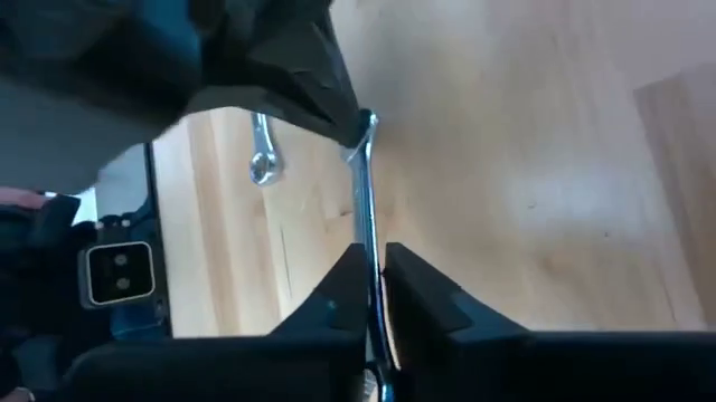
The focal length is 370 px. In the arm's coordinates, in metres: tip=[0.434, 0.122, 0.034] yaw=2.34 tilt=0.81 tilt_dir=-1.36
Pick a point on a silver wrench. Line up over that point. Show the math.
Silver wrench: pixel (266, 162)
Where the gripper would land: (454, 250)
Gap right in the picture: about -0.112 m
Gap up in the picture: about 0.043 m
Picture right, in the arm's axes = (cos(yaw), sin(yaw)) = (cos(2.34), sin(2.34)) = (-0.696, 0.718)
Picture up, in the arm's axes = (-sin(yaw), cos(yaw)) = (-0.718, -0.696)
Move = gap right * picture right + gap up * picture up = -0.112 * (-0.696, 0.718) + 0.043 * (-0.718, -0.696) = (0.047, -0.110) m
New position = tip + move = (0.434, 0.122) + (0.047, -0.110) = (0.481, 0.012) m
Length of the move = sqrt(0.047^2 + (-0.110)^2) = 0.120 m
Already lined up (within 0.02 m)? 0.120 >= 0.02, so no
